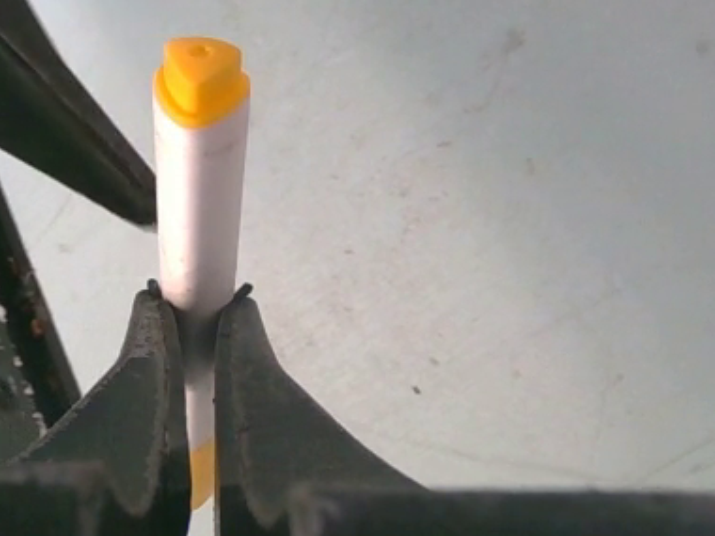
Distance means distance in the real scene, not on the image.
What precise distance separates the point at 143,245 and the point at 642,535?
0.390 meters

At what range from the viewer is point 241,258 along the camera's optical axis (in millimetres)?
387

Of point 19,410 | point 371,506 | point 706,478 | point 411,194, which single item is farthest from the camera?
point 19,410

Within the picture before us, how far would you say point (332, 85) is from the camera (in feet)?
1.257

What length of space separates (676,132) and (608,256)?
5.4 centimetres

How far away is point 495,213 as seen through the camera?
1.156 ft

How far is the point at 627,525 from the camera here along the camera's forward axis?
36mm

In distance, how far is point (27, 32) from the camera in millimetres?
159

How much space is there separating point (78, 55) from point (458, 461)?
0.967 ft

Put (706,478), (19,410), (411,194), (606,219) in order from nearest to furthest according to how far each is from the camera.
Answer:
(706,478)
(606,219)
(411,194)
(19,410)

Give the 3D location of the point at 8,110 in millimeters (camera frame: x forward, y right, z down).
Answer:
(174, -80, -36)

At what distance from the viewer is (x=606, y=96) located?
0.344m

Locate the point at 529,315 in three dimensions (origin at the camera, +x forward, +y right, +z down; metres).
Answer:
(0.343, 0.067, 0.018)

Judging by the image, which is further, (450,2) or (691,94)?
(450,2)

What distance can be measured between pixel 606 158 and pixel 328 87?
126 millimetres

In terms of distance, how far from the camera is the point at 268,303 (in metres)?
0.380

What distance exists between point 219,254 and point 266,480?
0.053 metres

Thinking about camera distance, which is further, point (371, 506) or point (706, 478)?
point (706, 478)

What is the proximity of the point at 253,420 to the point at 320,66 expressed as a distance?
1.044 feet

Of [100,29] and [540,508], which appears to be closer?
[540,508]

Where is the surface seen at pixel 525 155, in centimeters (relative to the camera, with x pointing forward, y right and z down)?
(35.1, 6.8, -4.7)

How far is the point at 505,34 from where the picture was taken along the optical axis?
36.0 cm

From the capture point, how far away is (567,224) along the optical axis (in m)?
0.343
